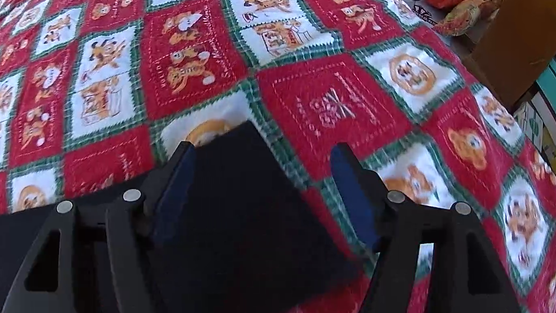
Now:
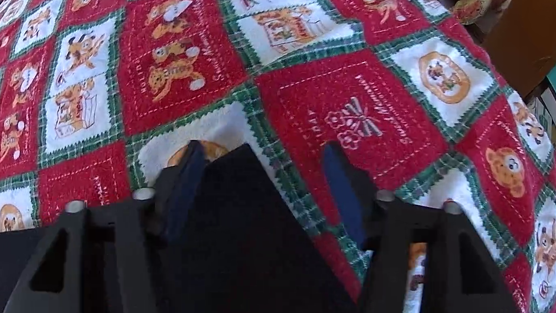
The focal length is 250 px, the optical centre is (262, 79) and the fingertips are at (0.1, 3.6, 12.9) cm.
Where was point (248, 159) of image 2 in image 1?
[249, 133]
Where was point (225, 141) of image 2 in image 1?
[233, 118]
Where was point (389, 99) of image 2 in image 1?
[362, 91]
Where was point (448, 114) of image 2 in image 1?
[414, 102]
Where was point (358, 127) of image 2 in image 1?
[336, 110]
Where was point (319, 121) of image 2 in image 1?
[304, 106]
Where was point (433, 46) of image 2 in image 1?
[404, 49]
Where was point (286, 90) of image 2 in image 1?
[279, 83]
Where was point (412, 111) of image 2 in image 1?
[381, 100]
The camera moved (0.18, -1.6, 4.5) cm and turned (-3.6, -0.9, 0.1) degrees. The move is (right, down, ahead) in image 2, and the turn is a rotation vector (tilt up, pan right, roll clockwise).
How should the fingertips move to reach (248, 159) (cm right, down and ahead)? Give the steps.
Match in image 1: (249, 133)
Lens distortion: small
Corrected for the turn = (249, 133) rotated by (3.6, 0.9, -0.1) degrees = (253, 117)
Disparity in y = 117 - 159 = -42 px
Pixels from centre = 117 - 79 = 38 px
Depth = (focal length * move down - pixels from centre * move ahead) / disparity = (250 * (-1.6) - 38 * 4.5) / (-42) = (-400 - 171) / (-42) = -571 / (-42) = 13.6 cm
Right of the camera: about -0.8 cm
Down from the camera: about 4.5 cm
From the fingertips = (right, down, depth) - fingertips = (-0.8, 4.5, 13.6) - (0.1, 3.6, 12.9) = (-0.9, 0.9, 0.7) cm
Between the fingers? yes
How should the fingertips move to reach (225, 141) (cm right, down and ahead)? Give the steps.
Match in image 1: (233, 118)
Lens distortion: small
Corrected for the turn = (233, 118) rotated by (3.6, 0.9, -0.1) degrees = (237, 102)
Disparity in y = 102 - 141 = -39 px
Pixels from centre = 102 - 79 = 23 px
Depth = (focal length * move down - pixels from centre * move ahead) / disparity = (250 * (-1.6) - 23 * 4.5) / (-39) = (-400 - 103.5) / (-39) = -503.5 / (-39) = 12.9 cm
Right of the camera = (x - centre x) * depth / focal length = (225 - 262) * 12.9 / 250 = -1.9 cm
Down from the camera = (y - centre y) * depth / focal length = (141 - 79) * 12.9 / 250 = 3.2 cm
From the fingertips = (right, down, depth) - fingertips = (-1.9, 3.2, 12.9) - (0.1, 3.6, 12.9) = (-2.0, -0.4, 0.0) cm
Between the fingers? maybe
